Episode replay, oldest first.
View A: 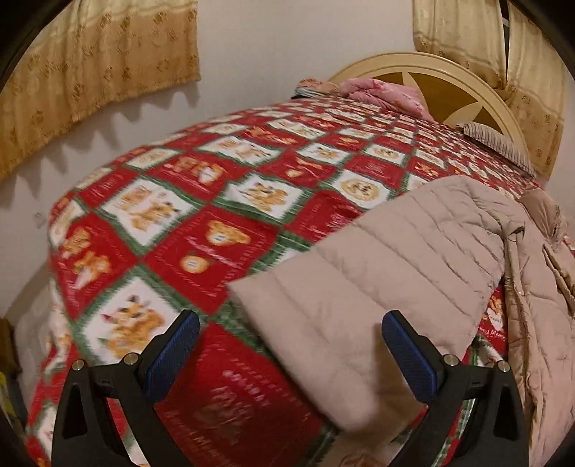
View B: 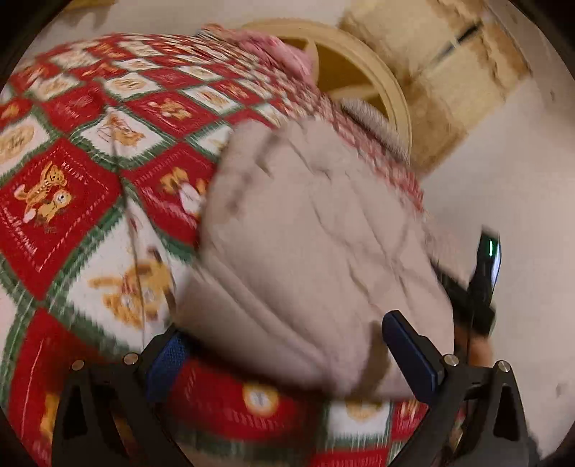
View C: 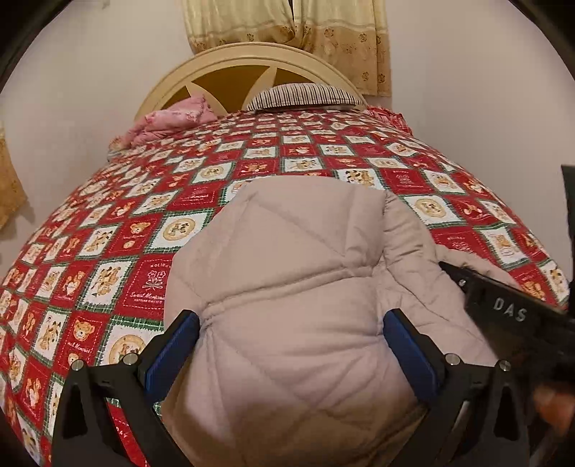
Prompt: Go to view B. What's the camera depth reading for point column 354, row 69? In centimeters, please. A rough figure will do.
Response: The depth is 117 centimeters.

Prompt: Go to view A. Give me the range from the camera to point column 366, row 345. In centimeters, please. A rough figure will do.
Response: It's 11 centimeters away.

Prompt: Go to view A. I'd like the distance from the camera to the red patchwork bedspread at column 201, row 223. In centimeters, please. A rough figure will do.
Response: The red patchwork bedspread at column 201, row 223 sits about 20 centimeters away.

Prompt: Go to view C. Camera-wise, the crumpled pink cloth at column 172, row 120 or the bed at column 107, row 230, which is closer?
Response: Going with the bed.

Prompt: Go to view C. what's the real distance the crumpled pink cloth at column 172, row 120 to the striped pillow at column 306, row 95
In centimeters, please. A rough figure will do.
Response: About 74 centimeters apart.

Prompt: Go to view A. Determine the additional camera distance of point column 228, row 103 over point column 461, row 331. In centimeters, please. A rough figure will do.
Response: 122 centimeters more distance.

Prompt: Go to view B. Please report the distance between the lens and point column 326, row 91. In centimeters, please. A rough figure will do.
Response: Maybe 135 centimeters.

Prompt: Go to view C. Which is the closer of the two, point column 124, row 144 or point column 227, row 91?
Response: Looks like point column 124, row 144.

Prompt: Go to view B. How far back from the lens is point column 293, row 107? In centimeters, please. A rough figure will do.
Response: Approximately 52 centimeters.

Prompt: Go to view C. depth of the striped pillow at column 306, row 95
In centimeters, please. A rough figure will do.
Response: 100 centimeters or so.

